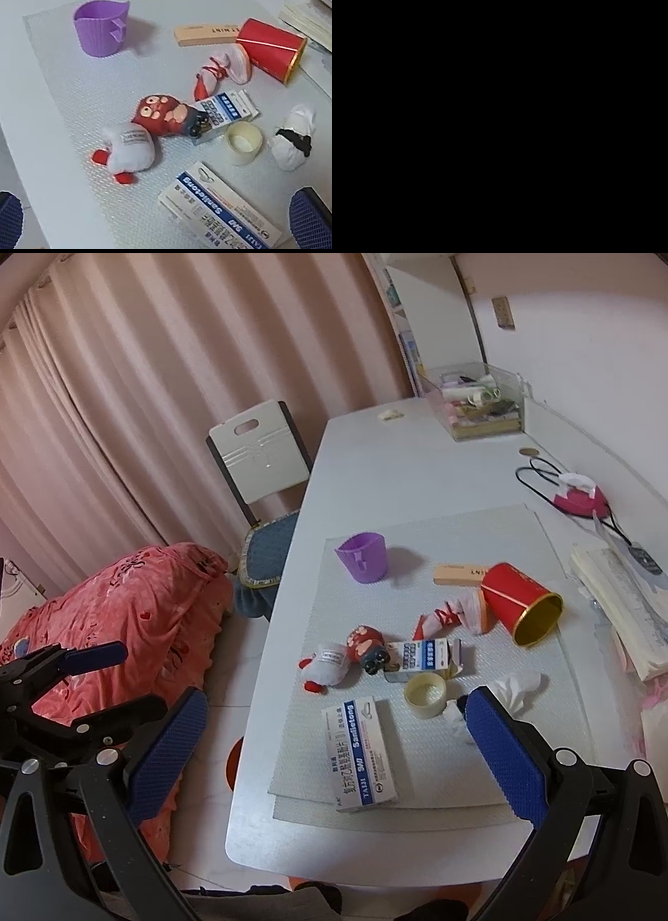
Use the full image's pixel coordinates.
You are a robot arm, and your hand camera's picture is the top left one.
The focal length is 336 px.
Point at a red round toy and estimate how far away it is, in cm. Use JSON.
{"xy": [162, 114], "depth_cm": 31.9}
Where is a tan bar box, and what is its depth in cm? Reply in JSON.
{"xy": [206, 34], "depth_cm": 42.9}
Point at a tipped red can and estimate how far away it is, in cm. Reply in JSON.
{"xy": [271, 49], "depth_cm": 37.5}
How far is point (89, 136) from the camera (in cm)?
34.4
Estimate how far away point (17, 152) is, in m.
0.327
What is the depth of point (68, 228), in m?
0.287
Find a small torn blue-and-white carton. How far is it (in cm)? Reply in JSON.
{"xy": [225, 111], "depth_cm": 34.4}
